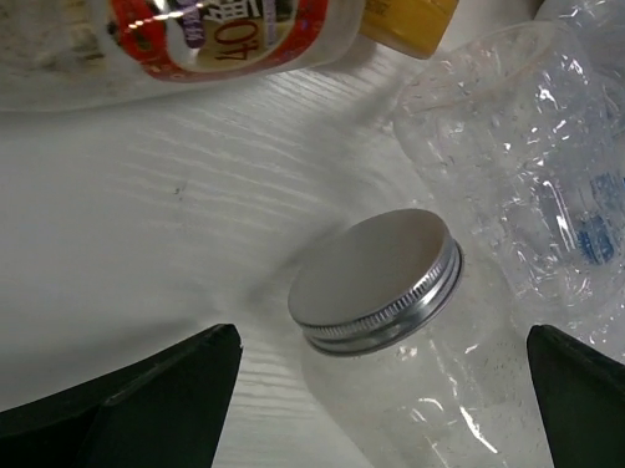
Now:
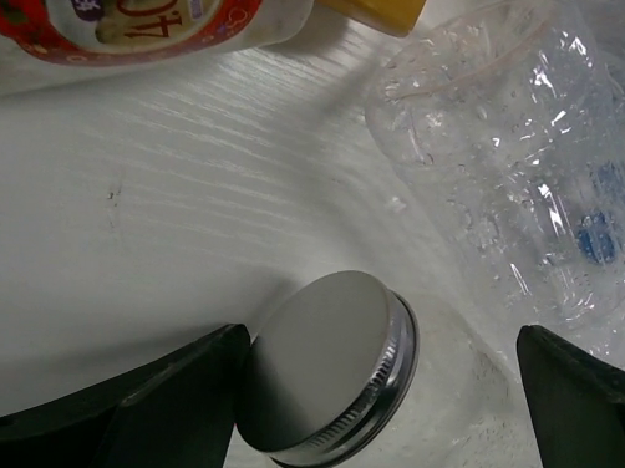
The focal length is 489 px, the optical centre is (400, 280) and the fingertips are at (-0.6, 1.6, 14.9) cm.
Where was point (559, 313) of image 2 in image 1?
[561, 299]
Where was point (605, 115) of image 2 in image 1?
[600, 125]
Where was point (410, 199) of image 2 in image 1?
[428, 201]
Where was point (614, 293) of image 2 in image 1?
[610, 282]
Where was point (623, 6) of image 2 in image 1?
[618, 37]
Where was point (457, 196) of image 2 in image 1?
[474, 192]
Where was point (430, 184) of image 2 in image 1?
[451, 182]
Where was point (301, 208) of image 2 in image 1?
[333, 206]
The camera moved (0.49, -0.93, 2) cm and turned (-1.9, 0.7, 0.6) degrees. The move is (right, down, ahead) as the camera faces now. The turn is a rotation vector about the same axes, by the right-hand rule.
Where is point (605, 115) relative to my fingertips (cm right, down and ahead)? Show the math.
Match in image 1: (600, 125)
Lens distortion: small
With the camera's turn undone = (600, 125) rotated by (1.9, -0.7, -0.6) degrees = (594, 106)
Parallax in x = 594 - 605 = -11 px
Pixels from centre = 594 - 400 = 194 px
Depth = (focal length * move right - pixels from centre * move ahead) / parallax = (489 * 0.49 - 194 * 2) / (-11) = (239.61 - 388) / (-11) = -148.39 / (-11) = 13.5 cm
Right of the camera = (x - centre x) * depth / focal length = (605 - 400) * 13.5 / 489 = 5.7 cm
Down from the camera = (y - centre y) * depth / focal length = (115 - 280) * 13.5 / 489 = -4.6 cm
From the fingertips = (right, down, depth) - fingertips = (5.7, -4.6, 13.5) - (-0.6, 1.6, 14.9) = (6.3, -6.2, -1.4) cm
Would the fingertips close on that exact spot? no
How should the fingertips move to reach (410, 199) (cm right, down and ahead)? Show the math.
Match in image 1: (428, 201)
Lens distortion: small
With the camera's turn undone = (428, 201) rotated by (1.9, -0.7, -0.6) degrees = (421, 184)
Parallax in y = 184 - 199 = -15 px
Pixels from centre = 184 - 280 = -96 px
Depth = (focal length * move down - pixels from centre * move ahead) / parallax = (489 * (-0.93) - (-96) * 2) / (-15) = (-454.77 - (-192)) / (-15) = -262.77 / (-15) = 17.5 cm
Right of the camera = (x - centre x) * depth / focal length = (410 - 400) * 17.5 / 489 = 0.4 cm
Down from the camera = (y - centre y) * depth / focal length = (199 - 280) * 17.5 / 489 = -2.9 cm
From the fingertips = (right, down, depth) - fingertips = (0.4, -2.9, 17.5) - (-0.6, 1.6, 14.9) = (1.0, -4.5, 2.6) cm
Would the fingertips close on that exact spot? no
